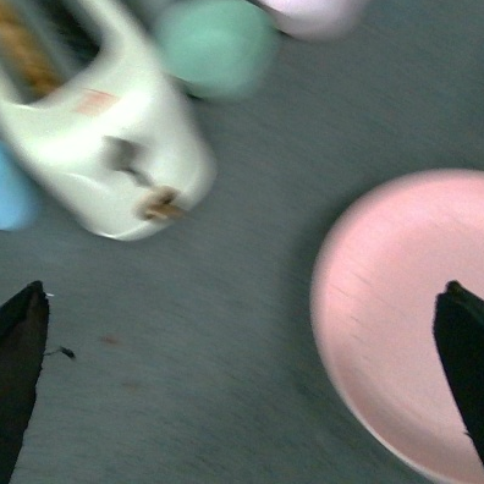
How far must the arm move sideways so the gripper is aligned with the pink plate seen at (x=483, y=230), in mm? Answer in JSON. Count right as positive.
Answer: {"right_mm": 229}
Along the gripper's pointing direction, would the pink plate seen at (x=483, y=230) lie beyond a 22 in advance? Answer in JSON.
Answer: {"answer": false}
